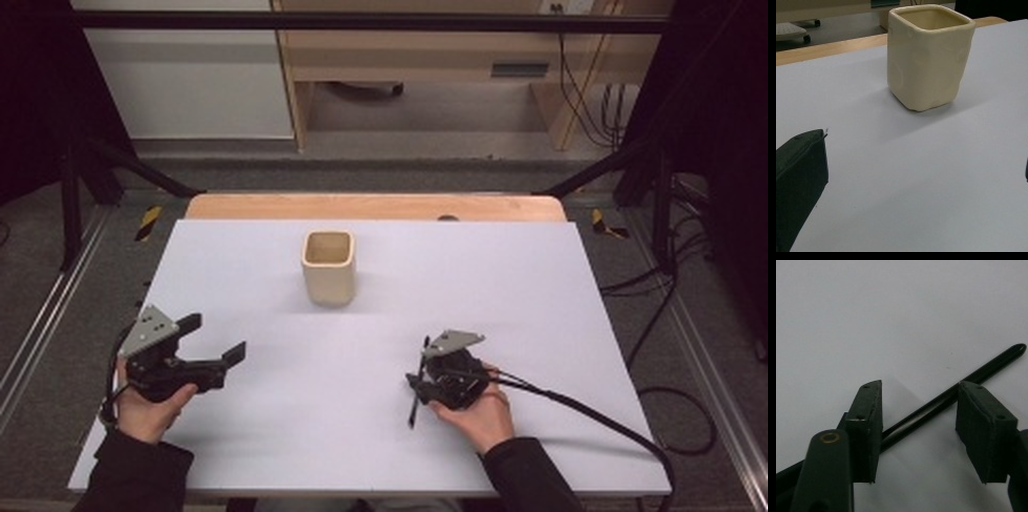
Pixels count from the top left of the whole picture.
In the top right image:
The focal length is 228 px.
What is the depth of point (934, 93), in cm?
27.5
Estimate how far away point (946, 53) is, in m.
0.243
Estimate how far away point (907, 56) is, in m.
0.248
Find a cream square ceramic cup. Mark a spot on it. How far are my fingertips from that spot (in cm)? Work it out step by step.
Where the fingertips would meet: pixel (924, 138), depth ~ 11.2 cm
Cream square ceramic cup: pixel (929, 56), depth ~ 23.7 cm
Forward = object depth - fingertip depth = 23.7 - 11.2 = 12.5 cm
Right of the fingertips ~ 1.8 cm
Down from the fingertips ~ -7.9 cm
Distance = sqrt(forward**2 + right**2 + down**2) = sqrt(12.5**2 + 1.8**2 + (-7.9)**2) = 14.9 cm
